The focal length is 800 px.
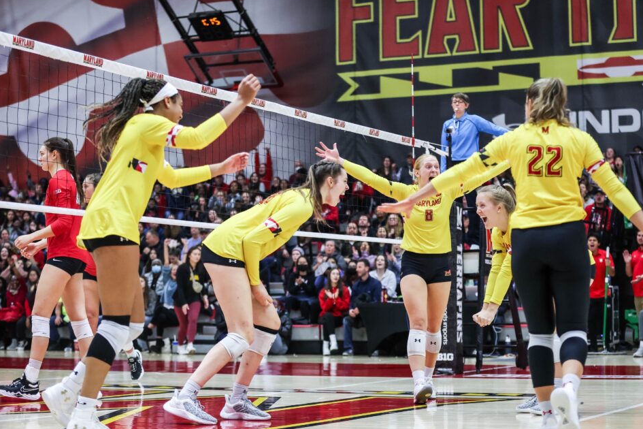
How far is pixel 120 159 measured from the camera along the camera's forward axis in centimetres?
430

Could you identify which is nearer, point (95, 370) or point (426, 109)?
point (95, 370)

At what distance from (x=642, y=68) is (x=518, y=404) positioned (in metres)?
12.8

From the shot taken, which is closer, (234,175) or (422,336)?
(422,336)

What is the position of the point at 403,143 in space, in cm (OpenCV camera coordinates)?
(96, -83, 932)

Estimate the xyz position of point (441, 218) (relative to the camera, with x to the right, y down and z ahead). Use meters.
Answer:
(1.06, 0.03, 7.08)

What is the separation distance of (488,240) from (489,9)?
9.52 meters

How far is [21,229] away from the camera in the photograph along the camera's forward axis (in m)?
18.4

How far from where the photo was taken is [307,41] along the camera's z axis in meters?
19.9

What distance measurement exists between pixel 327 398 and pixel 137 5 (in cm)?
1689

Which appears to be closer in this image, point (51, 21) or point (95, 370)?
point (95, 370)

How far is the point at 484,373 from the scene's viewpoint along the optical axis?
381 inches

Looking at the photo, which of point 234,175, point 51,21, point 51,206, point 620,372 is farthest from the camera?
point 51,21

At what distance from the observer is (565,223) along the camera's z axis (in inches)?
161

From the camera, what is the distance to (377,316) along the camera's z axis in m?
13.2

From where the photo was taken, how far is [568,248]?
13.2ft

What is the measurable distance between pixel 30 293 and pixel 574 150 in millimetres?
14457

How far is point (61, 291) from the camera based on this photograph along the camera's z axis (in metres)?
6.69

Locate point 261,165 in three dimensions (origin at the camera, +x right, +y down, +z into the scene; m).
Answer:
(-1.41, -1.15, 18.86)

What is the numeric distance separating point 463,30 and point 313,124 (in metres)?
4.49

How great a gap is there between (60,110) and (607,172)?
785 inches

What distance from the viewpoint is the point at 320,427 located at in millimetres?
4962

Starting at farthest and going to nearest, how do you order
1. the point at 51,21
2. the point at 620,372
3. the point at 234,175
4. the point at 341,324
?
the point at 51,21, the point at 234,175, the point at 341,324, the point at 620,372
